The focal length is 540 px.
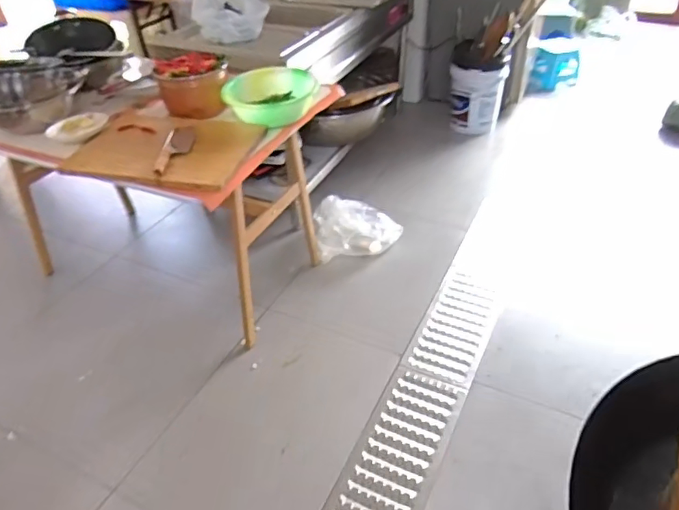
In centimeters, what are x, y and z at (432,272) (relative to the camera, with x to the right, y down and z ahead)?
(38.0, 7.1, 219.6)

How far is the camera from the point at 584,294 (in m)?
2.082

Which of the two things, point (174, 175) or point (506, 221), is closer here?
point (174, 175)

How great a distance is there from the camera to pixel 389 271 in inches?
86.68

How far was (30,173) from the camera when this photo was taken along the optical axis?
88.58 inches

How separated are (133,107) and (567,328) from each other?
5.717 ft

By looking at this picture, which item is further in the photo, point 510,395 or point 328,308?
point 328,308

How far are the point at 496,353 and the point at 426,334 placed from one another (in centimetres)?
25.0

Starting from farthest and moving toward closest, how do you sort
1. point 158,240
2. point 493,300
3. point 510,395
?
point 158,240
point 493,300
point 510,395

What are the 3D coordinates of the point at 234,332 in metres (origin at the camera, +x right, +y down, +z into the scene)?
(-0.385, 0.284, 1.965)

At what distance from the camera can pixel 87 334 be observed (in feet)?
6.646

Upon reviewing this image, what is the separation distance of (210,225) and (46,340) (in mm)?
915

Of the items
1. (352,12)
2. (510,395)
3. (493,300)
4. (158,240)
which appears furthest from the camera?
(158,240)

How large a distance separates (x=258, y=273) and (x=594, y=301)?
1.324 metres

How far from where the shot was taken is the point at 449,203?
8.934 feet

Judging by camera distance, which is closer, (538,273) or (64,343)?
(64,343)

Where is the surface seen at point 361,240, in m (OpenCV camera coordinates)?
(0.090, -0.059, 2.249)

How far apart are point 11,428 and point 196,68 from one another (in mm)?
1283

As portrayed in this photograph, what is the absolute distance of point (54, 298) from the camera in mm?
2179

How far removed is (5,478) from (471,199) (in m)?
2.266

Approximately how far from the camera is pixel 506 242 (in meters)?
2.349

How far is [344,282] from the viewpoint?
2.151 meters

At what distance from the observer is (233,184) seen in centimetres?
144.6
